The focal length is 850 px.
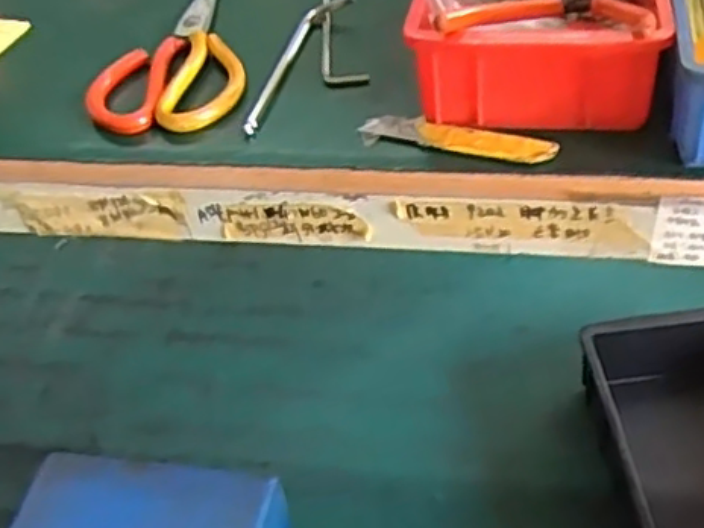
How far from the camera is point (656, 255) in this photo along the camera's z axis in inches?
17.50

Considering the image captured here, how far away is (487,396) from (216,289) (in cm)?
38.9

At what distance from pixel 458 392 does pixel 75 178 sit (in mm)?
487

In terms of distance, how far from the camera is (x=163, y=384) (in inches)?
37.18

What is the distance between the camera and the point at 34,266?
114.0cm

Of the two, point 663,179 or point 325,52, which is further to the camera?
point 325,52

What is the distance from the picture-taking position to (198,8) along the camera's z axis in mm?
590

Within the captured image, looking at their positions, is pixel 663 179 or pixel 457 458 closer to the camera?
pixel 663 179

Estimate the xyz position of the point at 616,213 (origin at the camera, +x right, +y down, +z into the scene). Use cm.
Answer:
(13.7, -2.6, 43.5)

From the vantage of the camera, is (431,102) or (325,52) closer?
(431,102)

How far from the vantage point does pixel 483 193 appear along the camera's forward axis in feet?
1.462

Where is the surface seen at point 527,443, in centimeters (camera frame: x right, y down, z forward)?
(16.8, 17.2, 81.0)

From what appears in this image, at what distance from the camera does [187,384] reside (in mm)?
936

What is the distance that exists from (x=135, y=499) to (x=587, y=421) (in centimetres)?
51.4

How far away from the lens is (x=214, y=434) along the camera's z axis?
85.6cm

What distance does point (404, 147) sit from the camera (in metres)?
0.461

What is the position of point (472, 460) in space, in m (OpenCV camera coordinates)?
(0.115, 0.187, 0.807)

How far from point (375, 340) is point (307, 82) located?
1.557ft

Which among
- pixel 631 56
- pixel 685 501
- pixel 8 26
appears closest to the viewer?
pixel 631 56

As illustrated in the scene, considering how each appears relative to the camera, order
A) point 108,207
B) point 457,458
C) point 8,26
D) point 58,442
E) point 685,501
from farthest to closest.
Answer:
1. point 58,442
2. point 457,458
3. point 685,501
4. point 8,26
5. point 108,207

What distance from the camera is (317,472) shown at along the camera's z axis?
0.816 metres

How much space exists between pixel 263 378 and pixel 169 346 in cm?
14.0

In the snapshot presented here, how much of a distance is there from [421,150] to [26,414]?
654 millimetres
